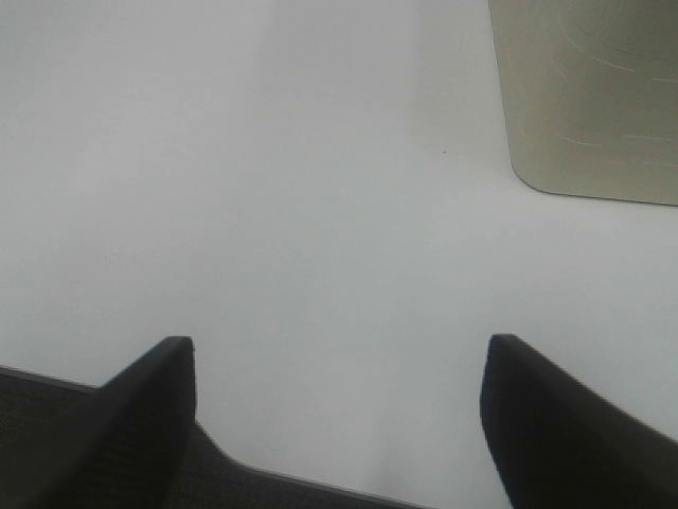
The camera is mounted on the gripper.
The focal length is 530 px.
- Measure how much further back the bare white table located at (x=266, y=212) is relative to point (x=585, y=408). I need it in mm.
- 313 mm.
- i need the depth for point (x=135, y=368)
I need it in mm.
- 100 mm.
- From the camera's point of view, which is nearer: point (x=581, y=164) or point (x=309, y=414)?
- Point (x=309, y=414).
- How long would a straight line from the bare white table located at (x=266, y=212) to point (x=581, y=164) be in mm?
- 228 mm.
